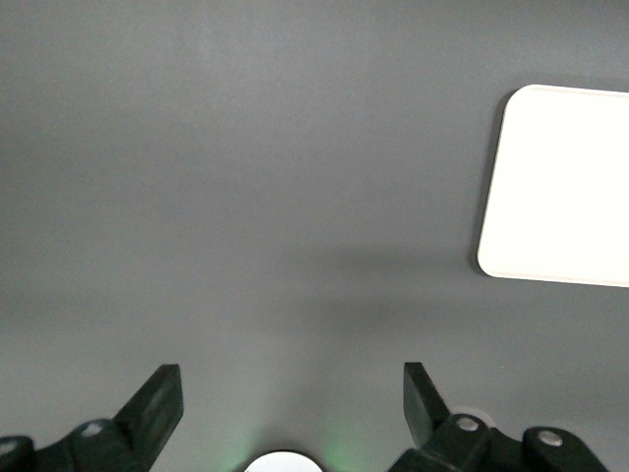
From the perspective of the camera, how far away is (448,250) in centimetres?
48.9

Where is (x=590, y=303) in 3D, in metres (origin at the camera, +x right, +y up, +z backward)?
(0.372, -0.085, -0.516)

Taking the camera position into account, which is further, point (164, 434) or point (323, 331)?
point (323, 331)

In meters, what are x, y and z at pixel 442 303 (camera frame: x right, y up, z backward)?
(0.169, -0.084, -0.512)

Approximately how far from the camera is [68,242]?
19.32 inches

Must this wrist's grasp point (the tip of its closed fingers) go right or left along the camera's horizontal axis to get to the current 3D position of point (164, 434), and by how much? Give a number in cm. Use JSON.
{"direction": "left", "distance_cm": 4.1}

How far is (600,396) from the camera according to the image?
554 millimetres

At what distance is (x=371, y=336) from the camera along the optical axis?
531mm

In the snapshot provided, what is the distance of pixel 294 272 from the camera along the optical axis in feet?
1.64

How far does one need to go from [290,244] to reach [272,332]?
0.13 m

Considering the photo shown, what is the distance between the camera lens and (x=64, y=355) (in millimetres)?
541

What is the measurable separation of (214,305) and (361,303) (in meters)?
0.20

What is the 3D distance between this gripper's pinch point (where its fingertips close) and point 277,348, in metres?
0.39

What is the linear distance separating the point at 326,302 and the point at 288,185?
0.544ft

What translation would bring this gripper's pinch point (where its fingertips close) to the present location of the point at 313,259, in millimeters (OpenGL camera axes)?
(7, 29, -331)

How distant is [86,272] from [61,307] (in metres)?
0.07

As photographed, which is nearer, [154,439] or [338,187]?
[154,439]

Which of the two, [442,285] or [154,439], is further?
[442,285]

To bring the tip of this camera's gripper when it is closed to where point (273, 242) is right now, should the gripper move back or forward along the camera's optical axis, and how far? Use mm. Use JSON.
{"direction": "forward", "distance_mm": 324}

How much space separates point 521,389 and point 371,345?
0.763 feet

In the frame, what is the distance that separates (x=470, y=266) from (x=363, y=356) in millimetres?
192

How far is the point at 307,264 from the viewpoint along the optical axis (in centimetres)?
49.7

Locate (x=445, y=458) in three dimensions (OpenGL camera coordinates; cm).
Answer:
(2.9, -4.9, -8.5)

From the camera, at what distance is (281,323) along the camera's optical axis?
1.726ft

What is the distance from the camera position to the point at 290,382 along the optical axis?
55.7 centimetres
